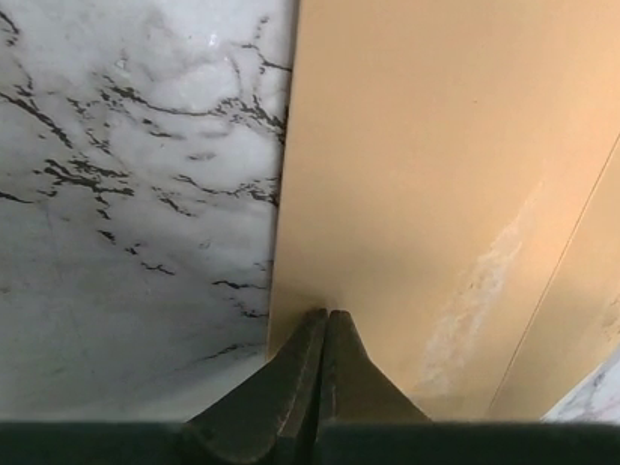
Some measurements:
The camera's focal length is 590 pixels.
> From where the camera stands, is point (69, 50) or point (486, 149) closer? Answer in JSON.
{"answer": "point (69, 50)"}
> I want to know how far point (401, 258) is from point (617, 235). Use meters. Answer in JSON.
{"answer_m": 0.098}
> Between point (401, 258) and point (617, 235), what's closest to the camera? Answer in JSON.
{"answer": "point (401, 258)"}
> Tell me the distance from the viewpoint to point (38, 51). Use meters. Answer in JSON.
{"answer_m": 0.085}
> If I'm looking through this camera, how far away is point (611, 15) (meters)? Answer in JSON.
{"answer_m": 0.136}
